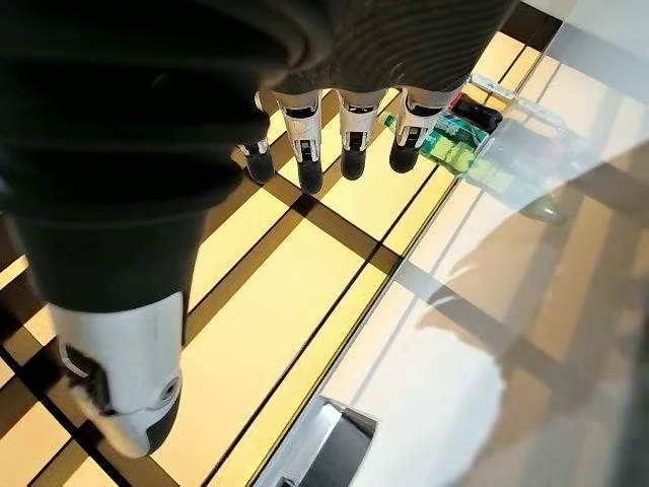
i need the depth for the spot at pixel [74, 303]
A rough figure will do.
approximately 5cm
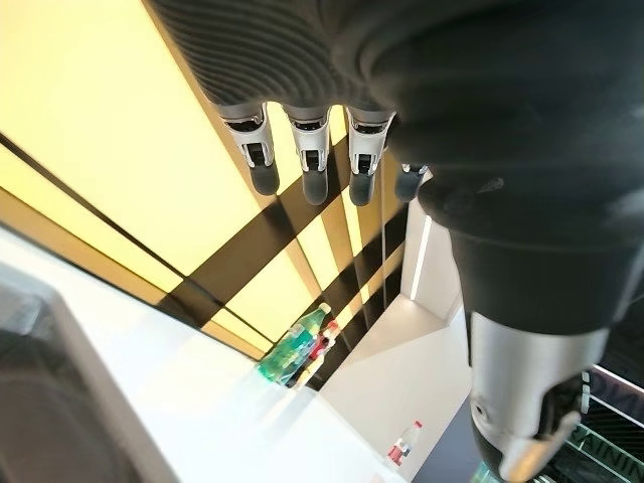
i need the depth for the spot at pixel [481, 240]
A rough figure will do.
approximately 6cm
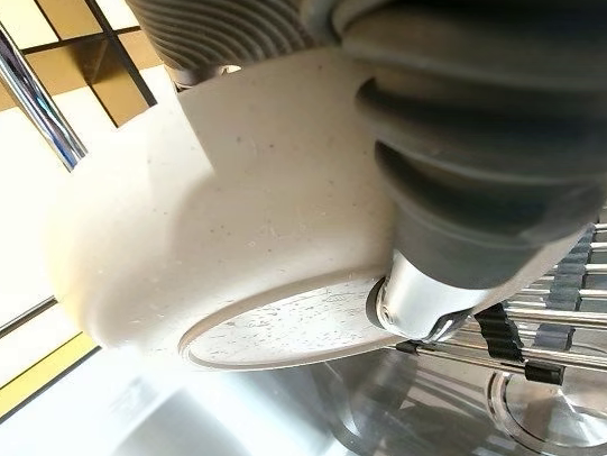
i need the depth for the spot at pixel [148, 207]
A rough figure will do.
approximately 8cm
